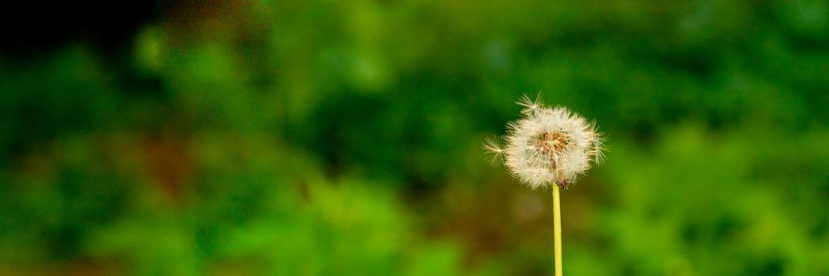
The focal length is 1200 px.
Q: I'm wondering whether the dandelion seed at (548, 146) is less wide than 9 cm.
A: Yes.
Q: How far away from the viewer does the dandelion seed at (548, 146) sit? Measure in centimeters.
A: Somewhere near 46 cm.
